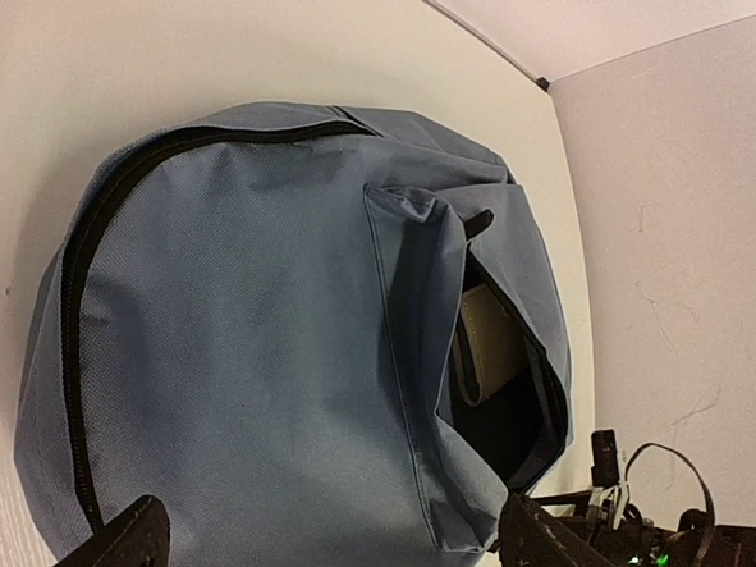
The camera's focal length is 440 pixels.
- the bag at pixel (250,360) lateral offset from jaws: Left by 1.6 inches.
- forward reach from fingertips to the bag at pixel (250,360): 3.7 inches.
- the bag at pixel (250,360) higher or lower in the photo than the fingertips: Higher.
